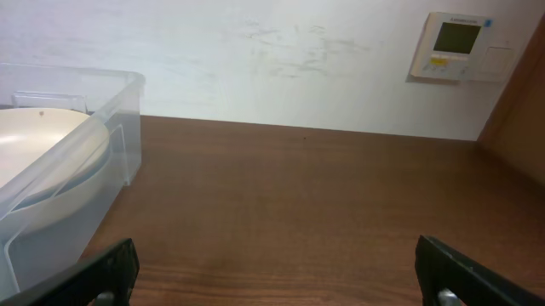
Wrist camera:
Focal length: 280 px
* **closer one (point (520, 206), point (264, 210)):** point (264, 210)
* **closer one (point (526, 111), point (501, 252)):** point (501, 252)
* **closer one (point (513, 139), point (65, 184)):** point (65, 184)
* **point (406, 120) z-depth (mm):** 646
